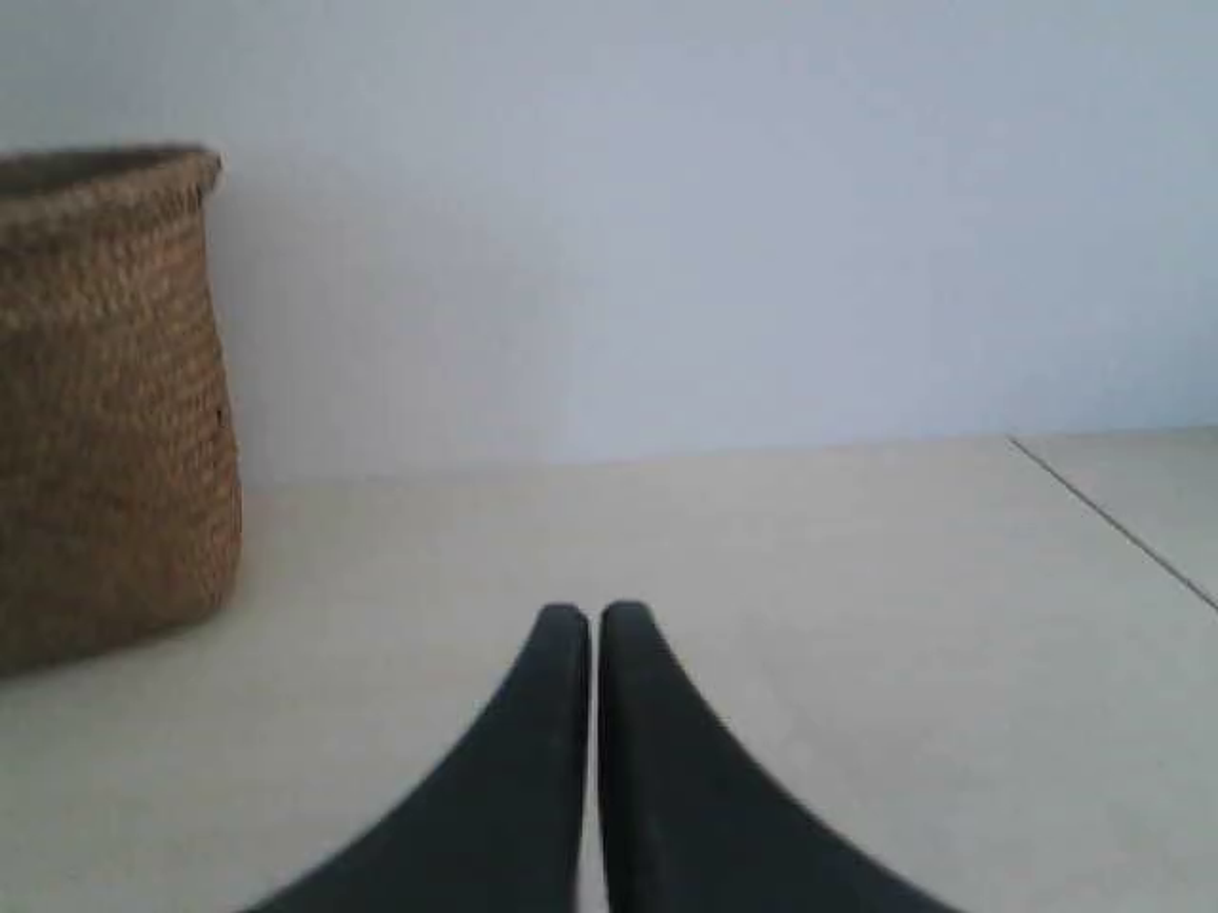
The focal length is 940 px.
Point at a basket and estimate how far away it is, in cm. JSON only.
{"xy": [105, 400], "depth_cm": 45.2}
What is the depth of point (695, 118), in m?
0.588
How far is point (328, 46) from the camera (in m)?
0.552
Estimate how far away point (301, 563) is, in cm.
58.5
